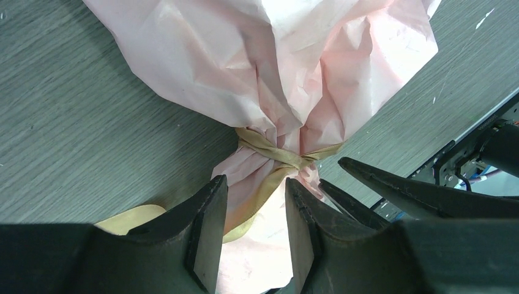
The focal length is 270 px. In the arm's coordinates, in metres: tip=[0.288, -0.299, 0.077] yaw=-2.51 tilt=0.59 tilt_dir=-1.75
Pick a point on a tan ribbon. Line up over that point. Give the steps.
Tan ribbon: pixel (294, 162)
Spot straight below the gripper: (242, 165)
Error right in the picture ≈ 0.027 m
Error up in the picture ≈ 0.004 m
Picture right, in the arm's axes = (cos(yaw), sin(yaw)) = (cos(-2.51), sin(-2.51)) = (-0.807, -0.590)
Picture up, in the arm's axes = (-sin(yaw), cos(yaw)) = (0.590, -0.807)
Move = error right * picture right + error up * picture up = 0.027 * (-0.807, -0.590) + 0.004 * (0.590, -0.807) = (-0.019, -0.019) m
Goal = tip + move = (0.288, -0.299) + (-0.019, -0.019) = (0.269, -0.318) m
Length of the move = sqrt((-0.019)^2 + (-0.019)^2) = 0.027 m
Lined up before moving (within 0.02 m)? 0.027 >= 0.02, so no
